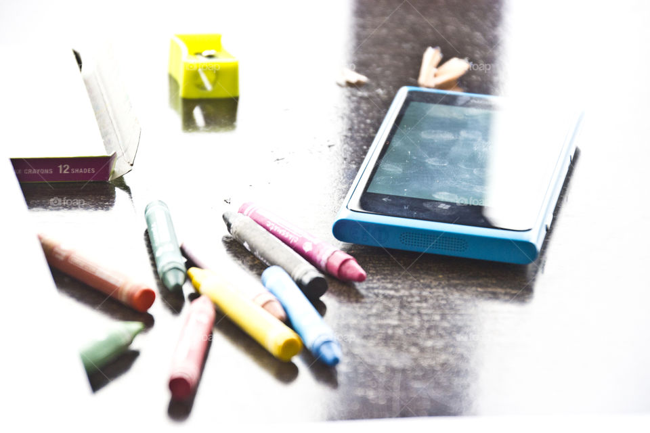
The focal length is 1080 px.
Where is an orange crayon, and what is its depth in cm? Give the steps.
Location: (97, 275)
Endpoints: (38, 239), (151, 304)
Size in pixels = √((151 - 38)² + (304 - 239)²) = 130 px
Physical size ≈ 3.7 cm
Depth = focal length × physical size / size in pixels = 1080 × 3.7 / 130 = 30.7 cm
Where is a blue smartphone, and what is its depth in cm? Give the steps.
Location: (460, 176)
Endpoints: (338, 212), (574, 149)
Size in pixels = √((574 - 338)² + (212 - 149)²) = 244 px
Physical size ≈ 7.9 cm
Depth = focal length × physical size / size in pixels = 1080 × 7.9 / 244 = 35.0 cm
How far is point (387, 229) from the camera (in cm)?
32.5
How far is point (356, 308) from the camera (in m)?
0.305
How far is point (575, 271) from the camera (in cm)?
32.5
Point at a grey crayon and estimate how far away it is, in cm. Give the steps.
Location: (276, 254)
Endpoints: (223, 213), (325, 291)
Size in pixels = √((325 - 223)² + (291 - 213)²) = 128 px
Physical size ≈ 3.8 cm
Depth = focal length × physical size / size in pixels = 1080 × 3.8 / 128 = 32.1 cm
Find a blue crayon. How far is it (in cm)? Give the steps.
Location: (302, 316)
Endpoints: (268, 267), (337, 363)
Size in pixels = √((337 - 268)² + (363 - 267)²) = 118 px
Physical size ≈ 3.2 cm
Depth = focal length × physical size / size in pixels = 1080 × 3.2 / 118 = 29.3 cm
